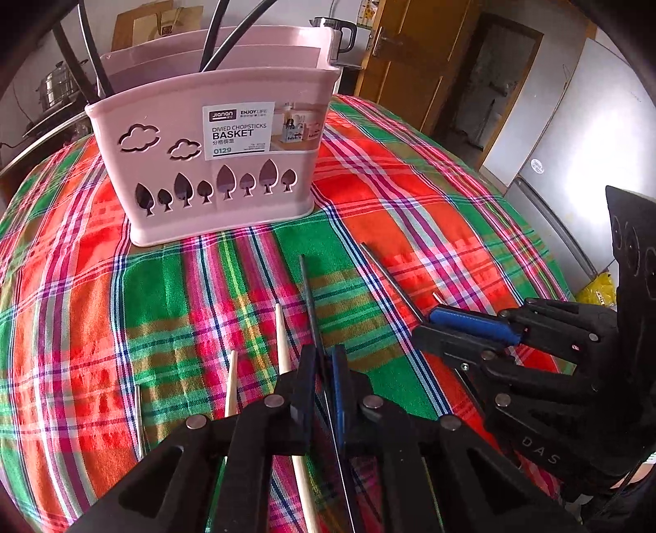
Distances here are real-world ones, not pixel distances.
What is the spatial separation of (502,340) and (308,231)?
14.3cm

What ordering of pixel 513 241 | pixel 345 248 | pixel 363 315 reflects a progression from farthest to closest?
pixel 513 241 → pixel 345 248 → pixel 363 315

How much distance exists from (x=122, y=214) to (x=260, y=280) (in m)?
0.143

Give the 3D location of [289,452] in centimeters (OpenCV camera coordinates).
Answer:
(-1.1, 5.2, 6.7)

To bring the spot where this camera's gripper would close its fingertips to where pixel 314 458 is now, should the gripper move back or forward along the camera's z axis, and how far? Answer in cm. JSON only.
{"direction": "back", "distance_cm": 3.2}

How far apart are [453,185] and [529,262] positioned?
13.3cm

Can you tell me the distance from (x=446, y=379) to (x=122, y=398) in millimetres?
185

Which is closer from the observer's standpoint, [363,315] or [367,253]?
[363,315]

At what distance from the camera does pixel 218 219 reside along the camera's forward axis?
15.9cm

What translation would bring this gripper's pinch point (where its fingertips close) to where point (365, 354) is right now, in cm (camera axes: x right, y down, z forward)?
(2.2, 0.2, 0.3)

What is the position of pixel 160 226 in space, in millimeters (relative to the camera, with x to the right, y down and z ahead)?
(-113, -41, 143)

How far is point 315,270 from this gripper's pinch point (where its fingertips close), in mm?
53

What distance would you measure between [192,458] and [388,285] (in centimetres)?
14.4

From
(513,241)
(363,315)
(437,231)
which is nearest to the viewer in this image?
(363,315)

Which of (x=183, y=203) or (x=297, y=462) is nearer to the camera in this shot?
(x=297, y=462)

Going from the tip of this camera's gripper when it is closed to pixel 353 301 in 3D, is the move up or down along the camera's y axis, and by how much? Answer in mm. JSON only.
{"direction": "up", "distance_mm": 26}

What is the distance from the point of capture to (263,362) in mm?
120

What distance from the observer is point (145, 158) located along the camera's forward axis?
101 millimetres

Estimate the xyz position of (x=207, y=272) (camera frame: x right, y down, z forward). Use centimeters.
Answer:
(-7.2, -0.9, 14.2)

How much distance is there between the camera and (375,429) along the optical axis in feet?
0.229

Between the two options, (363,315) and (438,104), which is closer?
(363,315)

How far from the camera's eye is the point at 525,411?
0.064 metres

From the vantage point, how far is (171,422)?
9.2cm

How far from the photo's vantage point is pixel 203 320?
12.6 centimetres

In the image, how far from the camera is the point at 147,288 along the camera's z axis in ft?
0.414

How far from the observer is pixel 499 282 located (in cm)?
18.6

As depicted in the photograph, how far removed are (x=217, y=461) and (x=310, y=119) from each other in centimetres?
16.5
